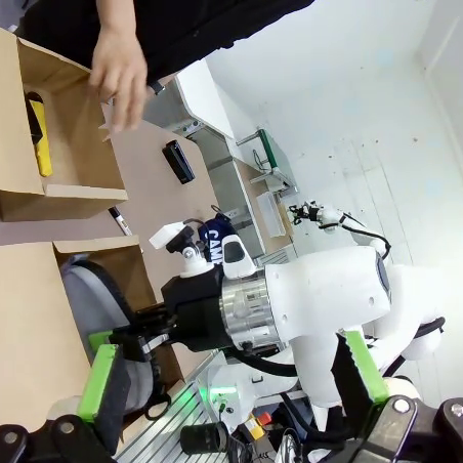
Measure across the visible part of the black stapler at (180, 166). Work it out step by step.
Real size ≈ 12.1 cm
Opposite edges: (167, 142), (188, 181)
Apparent size = sqrt((188 - 167)^2 + (181 - 142)^2) = 44 px
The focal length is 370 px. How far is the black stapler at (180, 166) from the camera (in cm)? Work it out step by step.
Depth = focal length * real size / apparent size = 370 * 12.1 / 44 = 101.8 cm
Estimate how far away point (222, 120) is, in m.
1.775
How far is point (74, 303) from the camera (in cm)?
43.9
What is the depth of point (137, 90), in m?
0.520
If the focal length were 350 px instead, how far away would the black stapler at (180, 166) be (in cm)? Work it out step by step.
Depth = focal length * real size / apparent size = 350 * 12.1 / 44 = 96.2 cm
